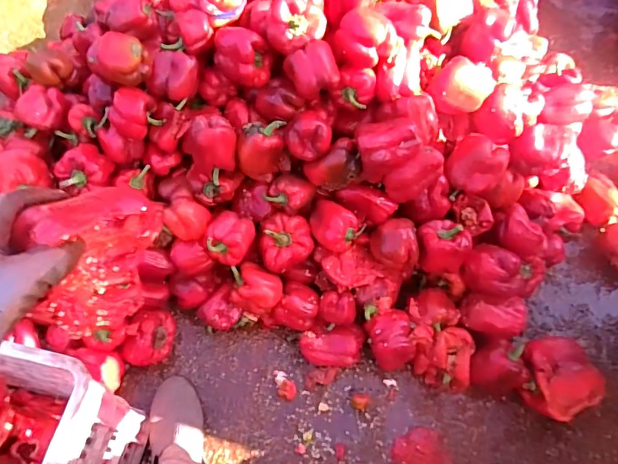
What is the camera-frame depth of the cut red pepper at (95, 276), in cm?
40.4
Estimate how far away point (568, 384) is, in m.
0.76
